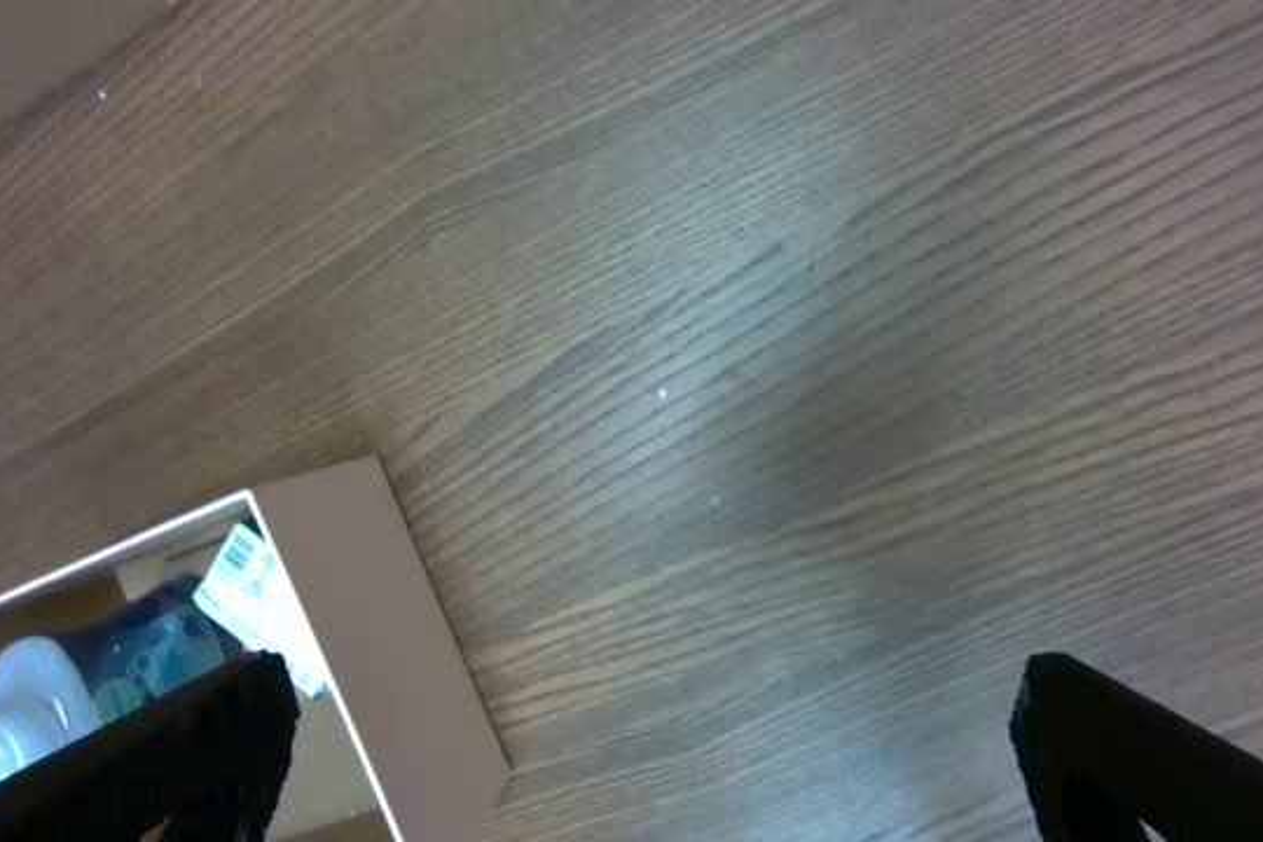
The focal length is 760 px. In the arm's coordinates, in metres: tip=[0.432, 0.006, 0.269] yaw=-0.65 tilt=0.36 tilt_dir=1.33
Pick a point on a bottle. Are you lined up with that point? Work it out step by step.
Bottle: at (71, 679)
Spot straight below the gripper: (731, 434)
Gap right in the picture ~ -0.283 m
Gap up in the picture ~ -0.106 m
Picture right, in the arm's axes = (cos(yaw), sin(yaw)) = (cos(-0.65), sin(-0.65)) = (0.796, -0.605)
Picture up, in the arm's axes = (-sin(yaw), cos(yaw)) = (0.605, 0.796)
Move = gap right * picture right + gap up * picture up = -0.283 * (0.796, -0.605) + (-0.106) * (0.605, 0.796) = (-0.289, 0.087) m
Goal = tip + move = (0.432, 0.006) + (-0.289, 0.087) = (0.143, 0.093) m
Length of the move = sqrt((-0.289)**2 + 0.087**2) = 0.302 m
Lined up (within 0.02 m)? 0.302 >= 0.02, so no
